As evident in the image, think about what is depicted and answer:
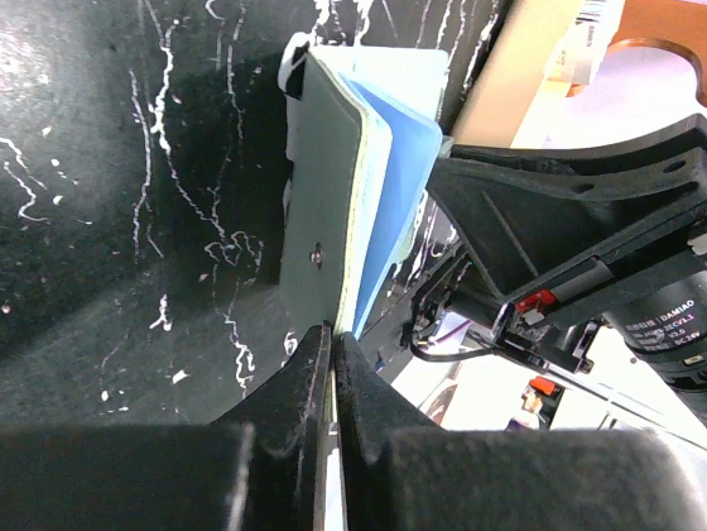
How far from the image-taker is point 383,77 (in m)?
0.213

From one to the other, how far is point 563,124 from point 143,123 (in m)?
0.667

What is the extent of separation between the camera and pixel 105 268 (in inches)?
5.38

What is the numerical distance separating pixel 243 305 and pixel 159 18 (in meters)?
0.117

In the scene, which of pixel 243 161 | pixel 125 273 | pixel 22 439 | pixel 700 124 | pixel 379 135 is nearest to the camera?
pixel 22 439

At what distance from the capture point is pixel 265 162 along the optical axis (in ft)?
0.589

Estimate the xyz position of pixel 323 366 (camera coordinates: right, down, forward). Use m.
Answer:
(-0.007, 0.023, 0.111)

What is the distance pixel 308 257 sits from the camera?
16.7 cm

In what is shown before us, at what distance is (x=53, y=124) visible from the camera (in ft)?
0.353

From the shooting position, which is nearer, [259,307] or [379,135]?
[379,135]

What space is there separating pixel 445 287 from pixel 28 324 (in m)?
0.417

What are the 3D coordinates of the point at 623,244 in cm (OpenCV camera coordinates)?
(10.9, -0.8, 20.2)

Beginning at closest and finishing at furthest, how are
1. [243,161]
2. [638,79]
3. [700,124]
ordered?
1. [243,161]
2. [700,124]
3. [638,79]

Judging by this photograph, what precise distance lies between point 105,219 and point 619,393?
32.07 inches

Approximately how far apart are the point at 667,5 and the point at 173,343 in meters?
0.625

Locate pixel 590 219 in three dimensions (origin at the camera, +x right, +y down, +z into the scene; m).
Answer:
(0.100, -0.019, 0.212)

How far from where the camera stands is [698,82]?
0.484 m

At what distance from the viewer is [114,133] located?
0.122 m

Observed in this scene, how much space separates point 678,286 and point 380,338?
24.2cm

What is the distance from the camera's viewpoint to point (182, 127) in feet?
0.458

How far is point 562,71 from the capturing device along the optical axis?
0.383 m

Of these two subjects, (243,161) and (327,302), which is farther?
(243,161)

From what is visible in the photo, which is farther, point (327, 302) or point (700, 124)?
point (700, 124)
